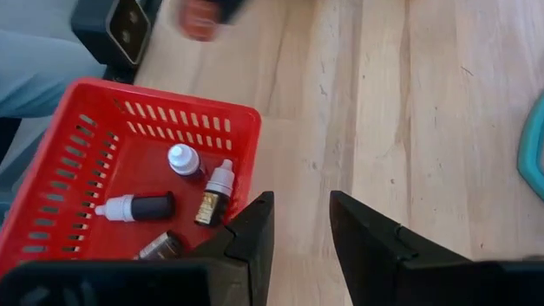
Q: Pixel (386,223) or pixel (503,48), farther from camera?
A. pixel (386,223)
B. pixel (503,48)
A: B.
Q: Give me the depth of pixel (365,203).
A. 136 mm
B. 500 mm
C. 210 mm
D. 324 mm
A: C.
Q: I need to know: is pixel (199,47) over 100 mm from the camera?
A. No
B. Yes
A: B.
